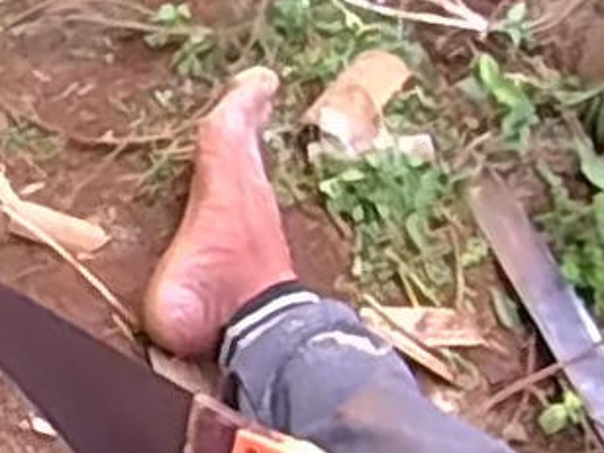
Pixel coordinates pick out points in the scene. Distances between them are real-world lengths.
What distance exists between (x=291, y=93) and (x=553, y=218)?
9.37 inches

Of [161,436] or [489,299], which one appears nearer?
[161,436]

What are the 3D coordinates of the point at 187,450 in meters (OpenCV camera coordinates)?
(-0.063, 0.124, 0.684)

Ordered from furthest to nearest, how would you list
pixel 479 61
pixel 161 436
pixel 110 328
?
pixel 479 61, pixel 110 328, pixel 161 436

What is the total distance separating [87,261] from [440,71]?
36.3 centimetres

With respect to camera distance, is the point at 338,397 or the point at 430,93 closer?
the point at 338,397

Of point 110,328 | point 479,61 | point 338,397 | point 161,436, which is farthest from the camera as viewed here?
point 479,61

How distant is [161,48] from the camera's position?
1.088m

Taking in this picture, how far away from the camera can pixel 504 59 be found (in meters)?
1.114

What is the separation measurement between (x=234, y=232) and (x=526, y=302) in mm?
244

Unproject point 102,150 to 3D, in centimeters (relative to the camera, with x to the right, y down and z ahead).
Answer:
(-16.3, -6.3, 101.5)

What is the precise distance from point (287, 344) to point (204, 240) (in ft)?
0.382

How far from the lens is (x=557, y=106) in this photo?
3.550 ft

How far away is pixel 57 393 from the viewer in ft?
2.433

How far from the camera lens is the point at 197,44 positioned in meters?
1.088

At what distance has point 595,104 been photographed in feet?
3.549

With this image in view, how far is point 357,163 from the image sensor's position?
1022 millimetres

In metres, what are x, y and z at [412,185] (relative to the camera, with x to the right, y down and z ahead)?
(0.087, -0.032, 1.025)

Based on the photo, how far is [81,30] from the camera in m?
1.093

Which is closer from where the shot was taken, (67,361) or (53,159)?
(67,361)

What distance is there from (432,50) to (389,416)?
446 millimetres

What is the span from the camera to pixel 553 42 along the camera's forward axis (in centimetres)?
115.1

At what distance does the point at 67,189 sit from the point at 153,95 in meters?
0.124
